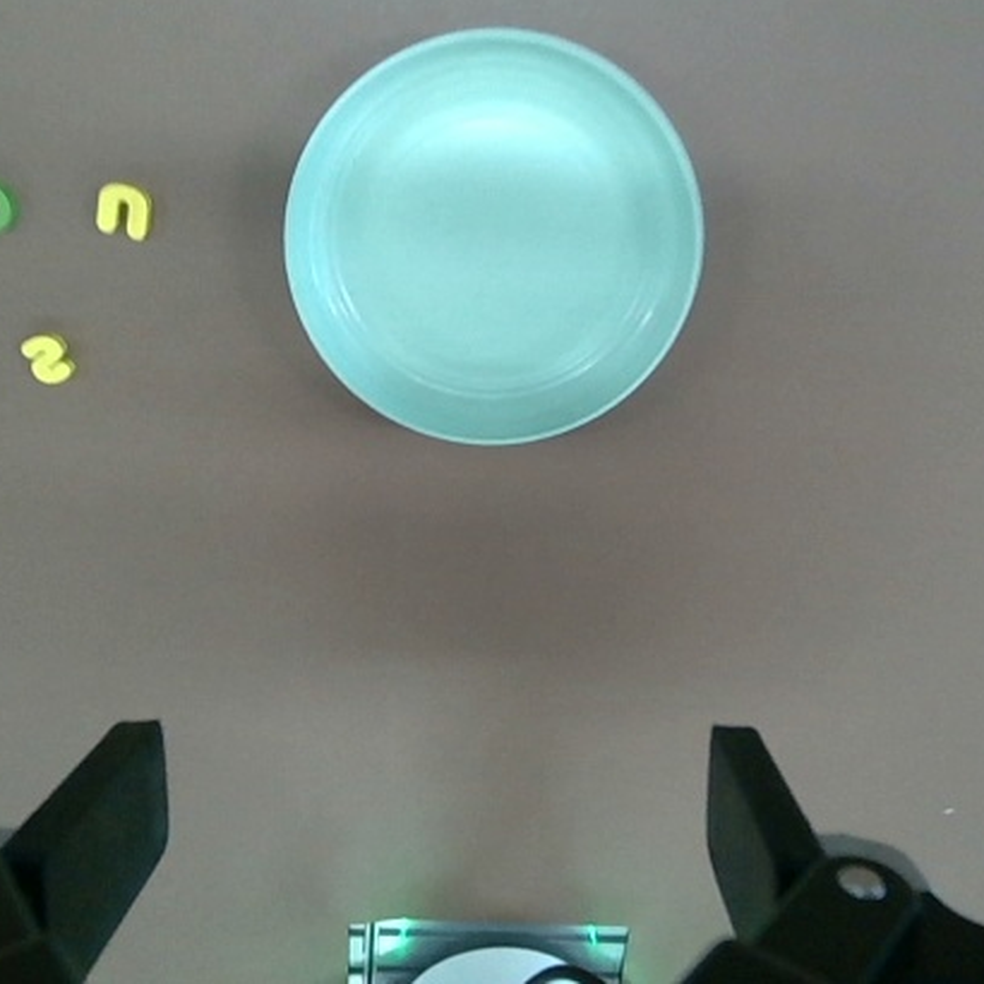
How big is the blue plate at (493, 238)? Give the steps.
Real span ≈ 19.6 cm
Edges: (286, 236), (702, 236)
Apparent span = 702 - 286 = 416 px
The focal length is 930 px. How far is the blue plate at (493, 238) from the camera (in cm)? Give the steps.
Distance from the camera = focal length · real span / apparent span = 930 · 19.6 / 416 = 43.8 cm
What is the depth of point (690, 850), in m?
0.616
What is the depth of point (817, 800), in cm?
60.2
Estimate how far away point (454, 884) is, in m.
0.621
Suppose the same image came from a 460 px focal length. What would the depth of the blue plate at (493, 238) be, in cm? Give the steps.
Distance from the camera = focal length · real span / apparent span = 460 · 19.6 / 416 = 21.7 cm
